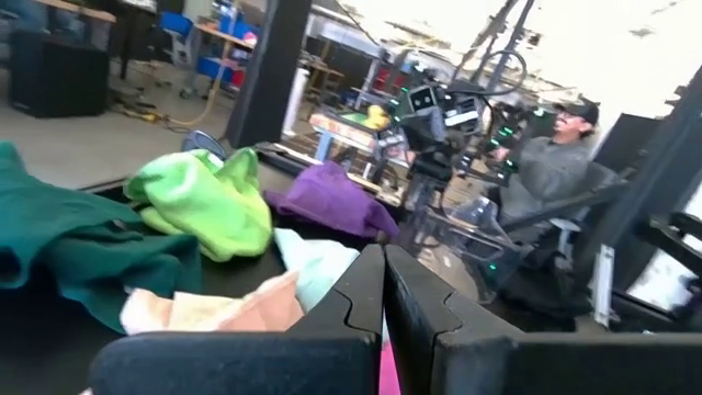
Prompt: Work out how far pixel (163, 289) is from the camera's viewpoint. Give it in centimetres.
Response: Looks like 31.5 centimetres.

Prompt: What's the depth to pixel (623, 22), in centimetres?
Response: Its depth is about 379.5 centimetres.

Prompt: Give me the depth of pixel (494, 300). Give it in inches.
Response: It's roughly 21.7 inches from the lens.

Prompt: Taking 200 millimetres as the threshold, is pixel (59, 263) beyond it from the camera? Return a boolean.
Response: True

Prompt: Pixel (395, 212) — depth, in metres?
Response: 0.749 metres from the camera.

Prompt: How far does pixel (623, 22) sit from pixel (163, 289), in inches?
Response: Close to 199.5 inches.

